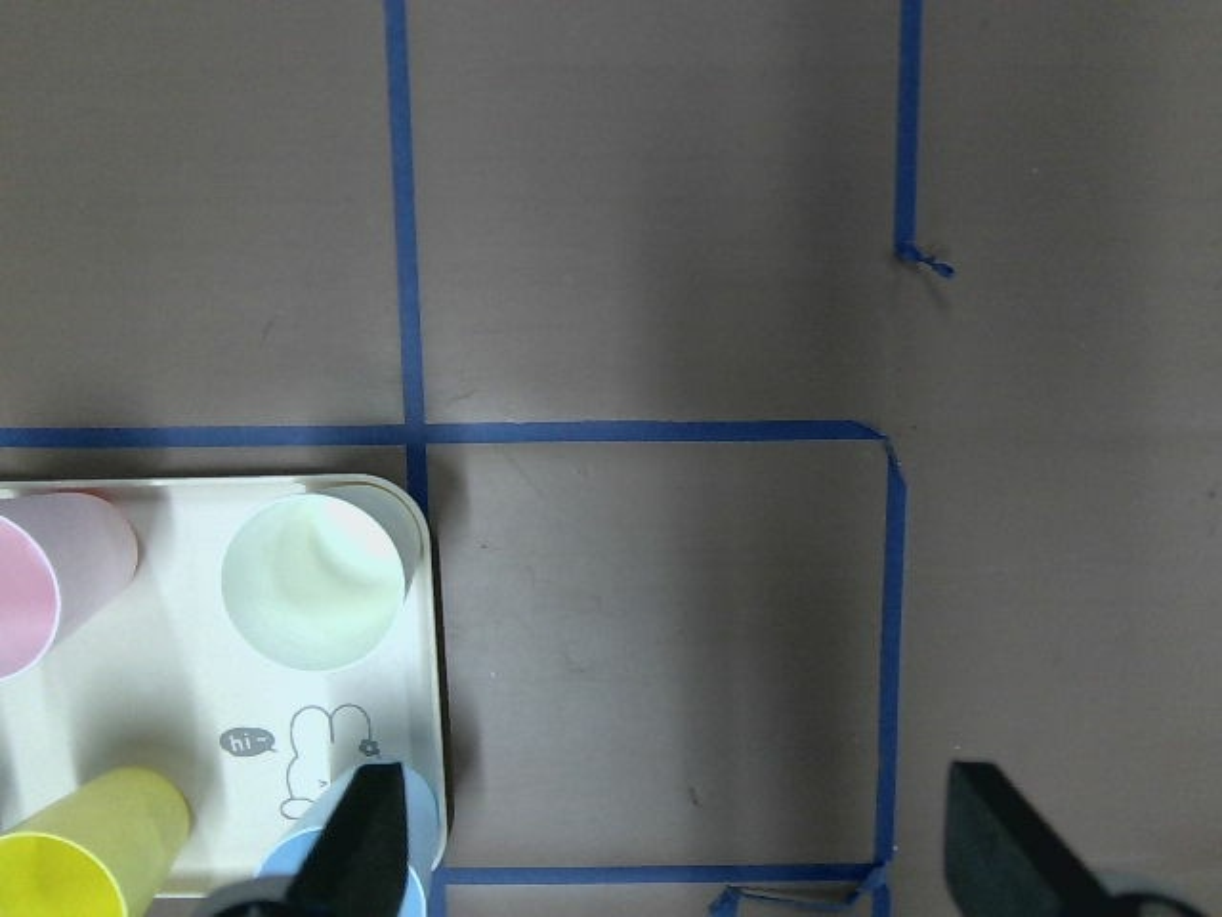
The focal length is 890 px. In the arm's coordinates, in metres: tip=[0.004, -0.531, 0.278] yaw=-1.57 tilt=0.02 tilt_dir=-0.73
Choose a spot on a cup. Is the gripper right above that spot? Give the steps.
Cup: pixel (96, 854)
Where the gripper would land: (638, 519)
Error right in the image ~ -0.238 m
Error up in the image ~ -0.128 m
Image right, in the arm's axes = (cos(yaw), sin(yaw)) = (cos(-1.57), sin(-1.57)) = (0.001, -1.000)
Image up, in the arm's axes = (-sin(yaw), cos(yaw)) = (1.000, 0.001)
Move = error right * image right + error up * image up = -0.238 * (0.001, -1.000) + (-0.128) * (1.000, 0.001) = (-0.128, 0.238) m
Goal = tip + move = (0.004, -0.531) + (-0.128, 0.238) = (-0.124, -0.293) m
Length of the move = sqrt((-0.128)**2 + 0.238**2) = 0.270 m
Lined up (within 0.02 m)? 0.270 >= 0.02, so no
